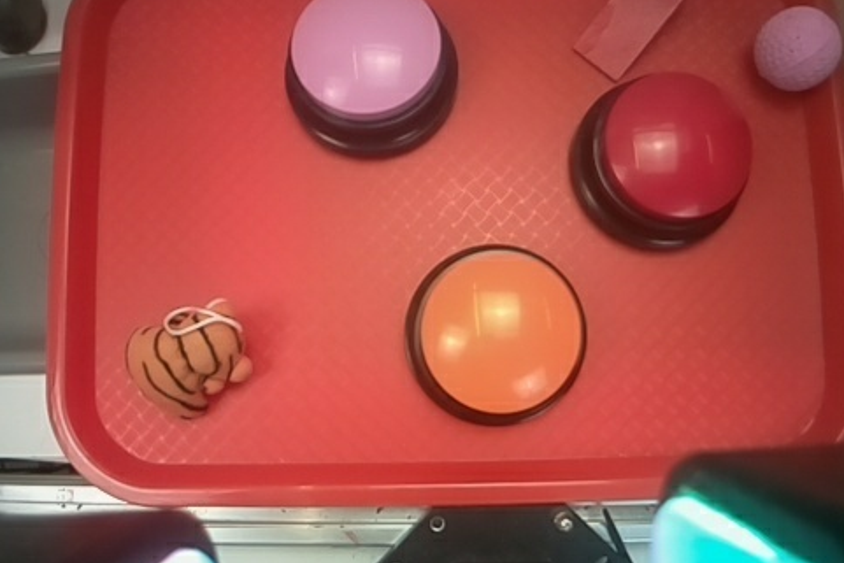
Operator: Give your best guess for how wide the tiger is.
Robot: 5.4 centimeters.
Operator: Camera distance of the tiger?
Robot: 26.0 centimeters.
